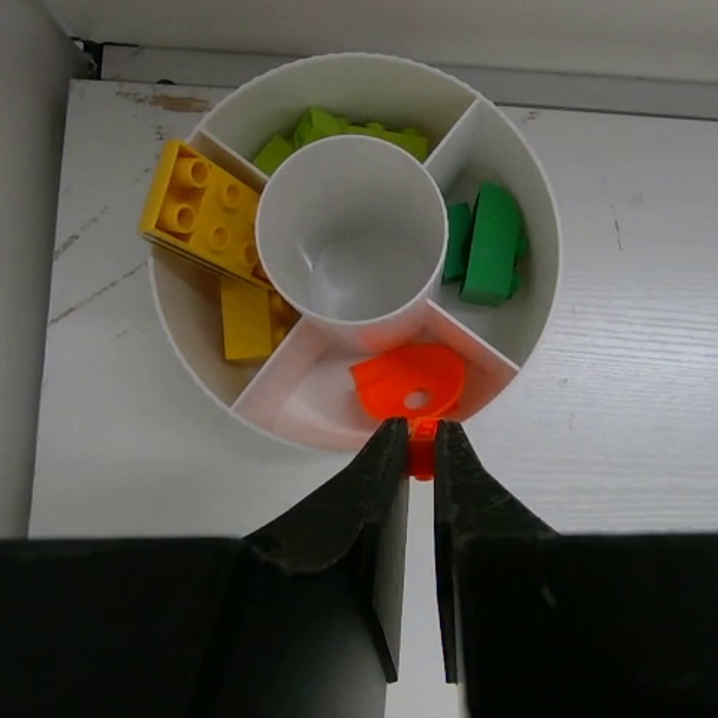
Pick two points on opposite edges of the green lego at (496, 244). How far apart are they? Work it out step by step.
Physical span ≈ 1.9 cm
Opposite edges: (472, 241), (516, 248)
Span in pixels = √((516 - 472)² + (248 - 241)²) = 45 px
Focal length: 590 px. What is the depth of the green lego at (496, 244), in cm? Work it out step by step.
Distance = focal length · physical span / span in pixels = 590 · 1.9 / 45 = 24.9 cm
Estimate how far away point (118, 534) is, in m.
0.288
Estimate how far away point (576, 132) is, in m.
0.317
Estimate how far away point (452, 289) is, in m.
0.276
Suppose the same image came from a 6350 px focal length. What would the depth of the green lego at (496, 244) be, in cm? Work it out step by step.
Distance = focal length · physical span / span in pixels = 6350 · 1.9 / 45 = 268.1 cm
